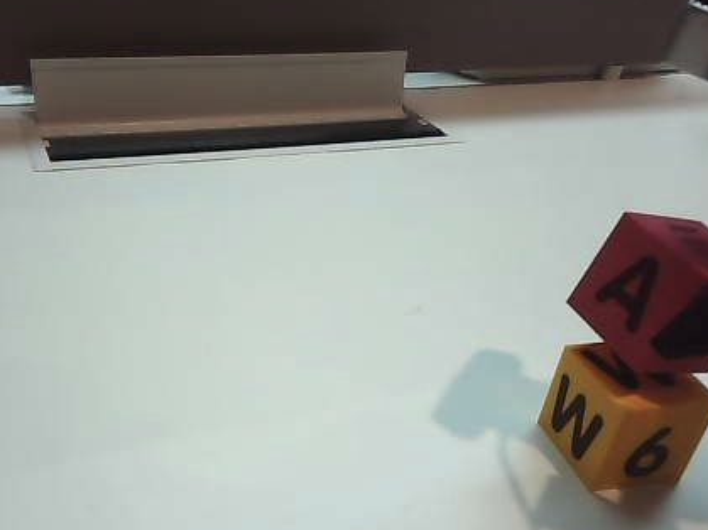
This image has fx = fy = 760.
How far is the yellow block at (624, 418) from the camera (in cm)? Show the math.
Actual size ≈ 5.6 cm
Opposite edges: (600, 489), (640, 376)
Size in the image = √((640 − 600)² + (489 − 376)²) = 120 px
Depth = focal length × actual size ÷ size in the image = 760 × 5.6 ÷ 120 = 35.5 cm
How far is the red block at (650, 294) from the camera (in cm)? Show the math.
Actual size ≈ 6.7 cm
Opposite edges: (636, 370), (665, 216)
Size in the image = √((665 − 636)² + (370 − 216)²) = 157 px
Depth = focal length × actual size ÷ size in the image = 760 × 6.7 ÷ 157 = 32.4 cm
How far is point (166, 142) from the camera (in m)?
0.673
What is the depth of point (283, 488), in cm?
34.5
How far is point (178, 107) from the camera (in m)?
0.720
